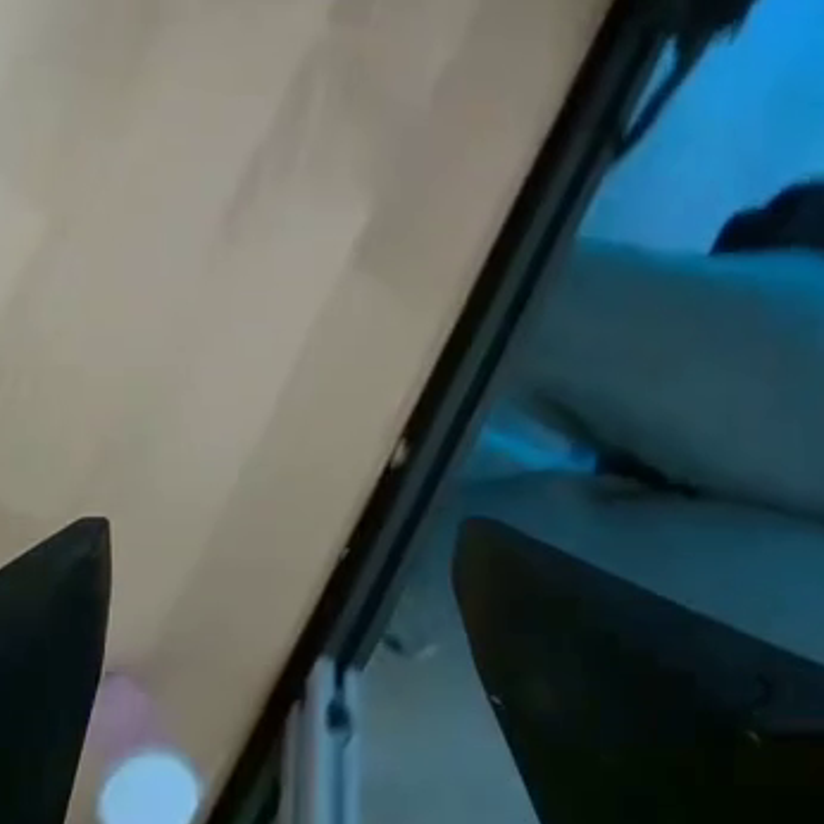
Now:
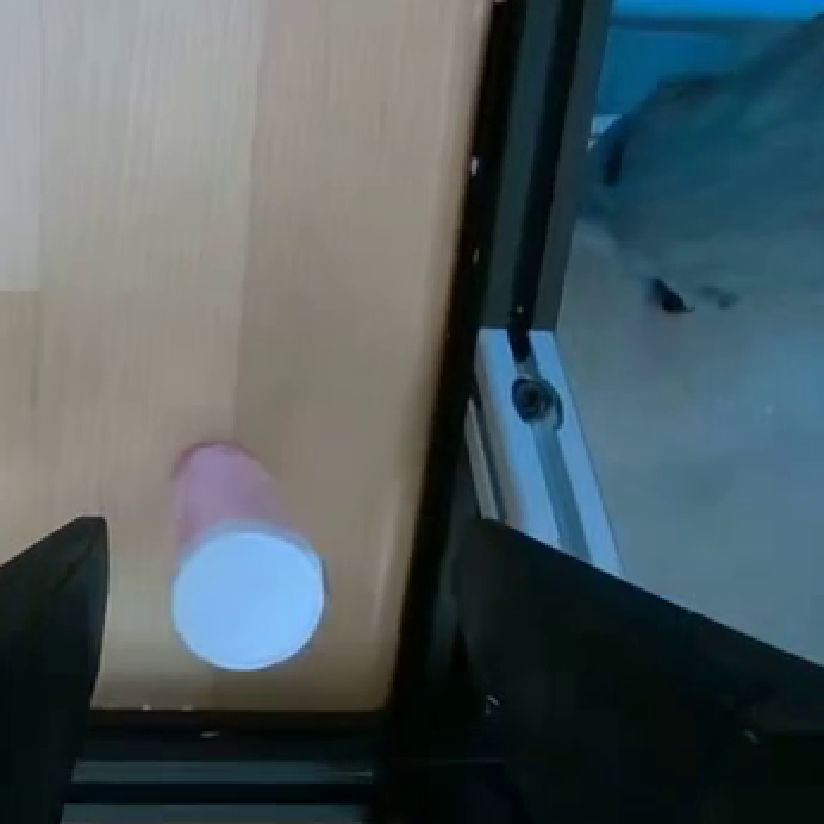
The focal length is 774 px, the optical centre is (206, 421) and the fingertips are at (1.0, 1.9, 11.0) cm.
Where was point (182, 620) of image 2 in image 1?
[97, 814]
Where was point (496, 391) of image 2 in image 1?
[317, 704]
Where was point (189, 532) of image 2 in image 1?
[110, 750]
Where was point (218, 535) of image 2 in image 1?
[129, 758]
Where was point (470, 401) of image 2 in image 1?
[296, 702]
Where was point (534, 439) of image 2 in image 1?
[331, 745]
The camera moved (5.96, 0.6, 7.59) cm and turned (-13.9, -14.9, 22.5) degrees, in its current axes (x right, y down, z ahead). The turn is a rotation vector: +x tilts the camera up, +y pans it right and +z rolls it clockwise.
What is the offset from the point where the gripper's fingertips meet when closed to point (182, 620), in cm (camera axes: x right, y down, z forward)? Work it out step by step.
In image 1: (97, 814)
Lens distortion: small
Corrected for the turn = (97, 814) rotated by (13.9, 14.9, -22.5) degrees = (409, 581)
Shift in x = 409 − 182 = 227 px
Pixels from centre = 409 − 206 = 203 px
Depth = (focal length × move right − pixels from centre × move ahead) ÷ shift = (774 × 5.96 − 203 × 7.59) ÷ 227 = (4613.04 − 1540.77) ÷ 227 = 3072.27 ÷ 227 = 13.5 cm
Right of the camera = (x − centre x) × depth ÷ focal length = (182 − 206) × 13.5 ÷ 774 = -0.4 cm
Down from the camera = (y − centre y) × depth ÷ focal length = (620 − 421) × 13.5 ÷ 774 = 3.5 cm
From the fingertips = (right, down, depth) − fingertips = (-0.4, 3.5, 13.5) − (1.0, 1.9, 11.0) = (-1.4, 1.6, 2.5) cm
If I closed now, would that point be between the fingertips? no
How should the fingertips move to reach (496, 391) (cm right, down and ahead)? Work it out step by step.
In image 1: (317, 704)
Lens distortion: small
Corrected for the turn = (317, 704) rotated by (13.9, 14.9, -22.5) degrees = (590, 419)
Shift in x = 590 − 496 = 94 px
Pixels from centre = 590 − 206 = 384 px
Depth = (focal length × move right − pixels from centre × move ahead) ÷ shift = (774 × 5.96 − 384 × 7.59) ÷ 94 = (4613.04 − 2914.56) ÷ 94 = 1698.48 ÷ 94 = 18.1 cm
Right of the camera = (x − centre x) × depth ÷ focal length = (496 − 206) × 18.1 ÷ 774 = 6.8 cm
Down from the camera = (y − centre y) × depth ÷ focal length = (391 − 421) × 18.1 ÷ 774 = -0.7 cm
From the fingertips = (right, down, depth) − fingertips = (6.8, -0.7, 18.1) − (1.0, 1.9, 11.0) = (5.8, -2.6, 7.1) cm
If I closed now, would that point be between the fingertips? no
